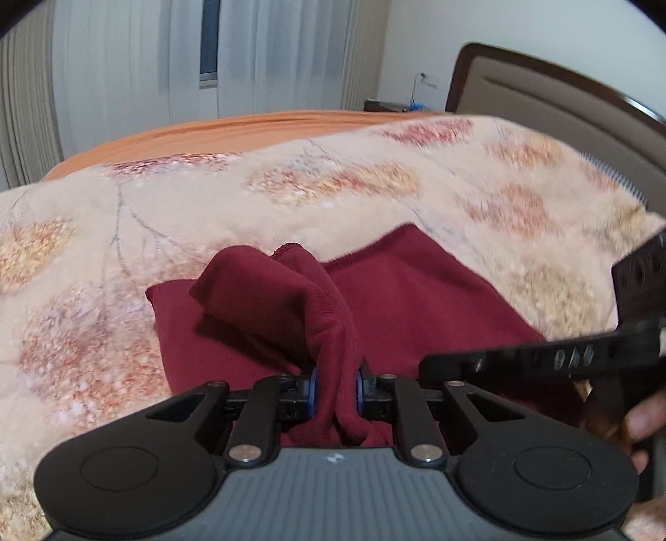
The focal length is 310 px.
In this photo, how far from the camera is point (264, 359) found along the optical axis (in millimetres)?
167

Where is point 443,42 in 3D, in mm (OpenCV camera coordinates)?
(759, -1755, 1576)

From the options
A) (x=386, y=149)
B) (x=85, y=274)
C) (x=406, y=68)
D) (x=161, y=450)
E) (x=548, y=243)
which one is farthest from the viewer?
(x=406, y=68)

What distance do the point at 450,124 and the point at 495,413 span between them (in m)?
0.75

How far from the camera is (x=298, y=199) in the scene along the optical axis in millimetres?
360

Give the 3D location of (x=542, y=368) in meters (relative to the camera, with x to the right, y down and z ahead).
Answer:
(0.108, 0.041, 0.132)

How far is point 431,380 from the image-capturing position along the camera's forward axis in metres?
0.18

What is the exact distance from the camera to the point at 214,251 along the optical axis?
0.931 feet

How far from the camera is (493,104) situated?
1.35 meters

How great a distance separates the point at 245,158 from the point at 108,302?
29.2 cm

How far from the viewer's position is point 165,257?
0.27 meters

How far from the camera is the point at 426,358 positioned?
7.02 inches

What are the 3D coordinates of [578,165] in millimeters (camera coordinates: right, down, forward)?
(643, -330, 584)

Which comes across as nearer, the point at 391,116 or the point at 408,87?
the point at 391,116

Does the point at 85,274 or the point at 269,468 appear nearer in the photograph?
the point at 269,468

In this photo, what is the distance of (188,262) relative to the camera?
269 millimetres

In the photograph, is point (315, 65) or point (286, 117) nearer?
point (286, 117)

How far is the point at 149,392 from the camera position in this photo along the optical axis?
0.591ft

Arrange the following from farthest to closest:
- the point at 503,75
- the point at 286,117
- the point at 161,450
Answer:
1. the point at 503,75
2. the point at 286,117
3. the point at 161,450

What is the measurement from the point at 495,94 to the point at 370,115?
2.714ft

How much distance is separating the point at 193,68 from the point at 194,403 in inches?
94.04

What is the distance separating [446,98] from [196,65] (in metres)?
1.78

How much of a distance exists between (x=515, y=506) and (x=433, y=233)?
336 millimetres
